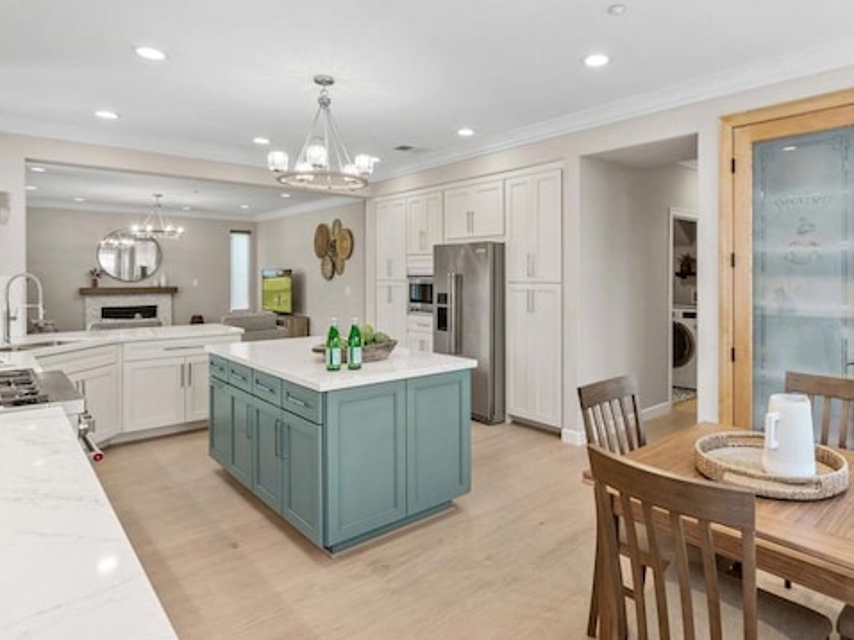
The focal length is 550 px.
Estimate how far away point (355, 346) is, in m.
2.850
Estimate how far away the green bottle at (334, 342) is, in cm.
281.2
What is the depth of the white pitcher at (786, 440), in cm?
162.3
